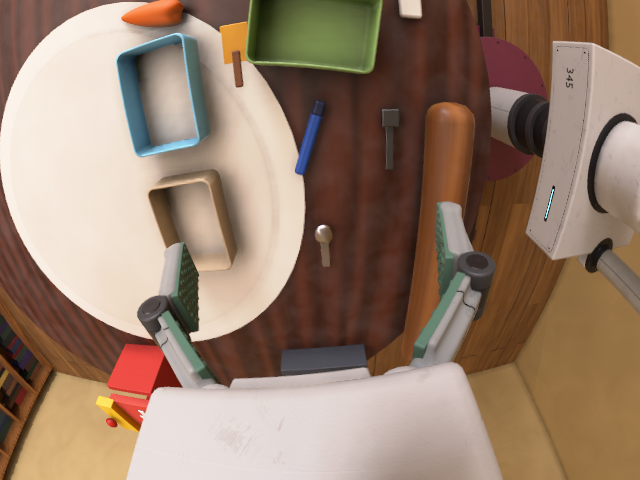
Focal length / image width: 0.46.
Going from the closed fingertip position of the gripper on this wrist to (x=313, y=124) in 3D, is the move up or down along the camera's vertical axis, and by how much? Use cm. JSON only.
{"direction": "up", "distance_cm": 13.3}

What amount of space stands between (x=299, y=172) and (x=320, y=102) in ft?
0.292

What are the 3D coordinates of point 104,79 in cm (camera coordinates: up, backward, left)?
(20.7, -27.0, 27.8)

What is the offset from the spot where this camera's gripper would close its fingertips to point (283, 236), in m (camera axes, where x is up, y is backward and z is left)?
(0.005, -0.248, 0.045)

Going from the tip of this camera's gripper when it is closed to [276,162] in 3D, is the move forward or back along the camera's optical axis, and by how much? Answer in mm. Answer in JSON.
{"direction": "forward", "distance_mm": 192}

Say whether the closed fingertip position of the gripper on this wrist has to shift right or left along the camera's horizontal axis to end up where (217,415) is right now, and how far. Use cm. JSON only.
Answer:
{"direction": "left", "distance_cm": 1.7}

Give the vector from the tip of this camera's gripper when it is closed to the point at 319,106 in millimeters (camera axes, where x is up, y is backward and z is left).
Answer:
(151, -152, -5)

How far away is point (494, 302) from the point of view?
1538 millimetres

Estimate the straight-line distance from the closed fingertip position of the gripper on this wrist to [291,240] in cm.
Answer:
25.4

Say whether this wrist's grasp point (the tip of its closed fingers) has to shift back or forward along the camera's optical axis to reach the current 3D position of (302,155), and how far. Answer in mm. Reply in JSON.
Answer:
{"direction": "forward", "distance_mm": 183}

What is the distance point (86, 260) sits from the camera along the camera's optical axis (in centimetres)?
41.5

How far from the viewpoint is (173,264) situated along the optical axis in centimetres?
13.4

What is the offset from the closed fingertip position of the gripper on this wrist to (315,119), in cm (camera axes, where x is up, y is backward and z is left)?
(13.8, -16.0, 0.0)

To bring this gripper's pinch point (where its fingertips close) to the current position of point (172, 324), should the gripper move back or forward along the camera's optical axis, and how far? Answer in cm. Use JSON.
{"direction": "back", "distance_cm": 5.9}

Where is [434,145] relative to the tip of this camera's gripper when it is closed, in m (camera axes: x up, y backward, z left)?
(0.108, -0.149, -0.136)

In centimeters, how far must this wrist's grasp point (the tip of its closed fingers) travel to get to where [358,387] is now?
10.8

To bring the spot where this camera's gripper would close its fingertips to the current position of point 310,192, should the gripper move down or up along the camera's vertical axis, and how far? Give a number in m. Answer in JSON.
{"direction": "up", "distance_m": 0.061}

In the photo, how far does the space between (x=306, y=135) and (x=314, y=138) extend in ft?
0.033

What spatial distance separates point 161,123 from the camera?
0.311m
